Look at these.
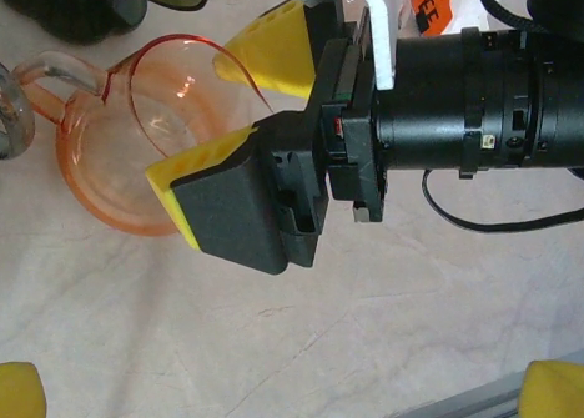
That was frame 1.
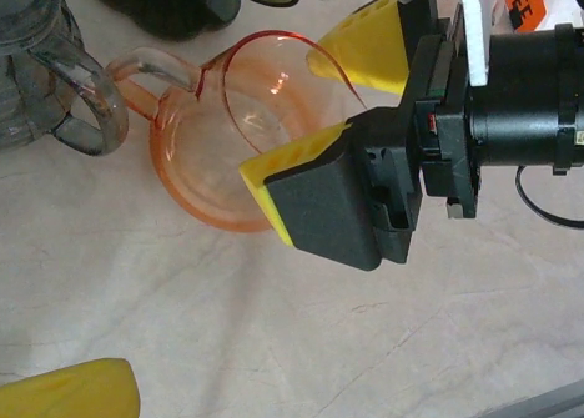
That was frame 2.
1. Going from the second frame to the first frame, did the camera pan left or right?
right
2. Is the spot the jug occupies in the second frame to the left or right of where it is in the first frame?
right
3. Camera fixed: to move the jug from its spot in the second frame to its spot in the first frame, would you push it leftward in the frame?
yes
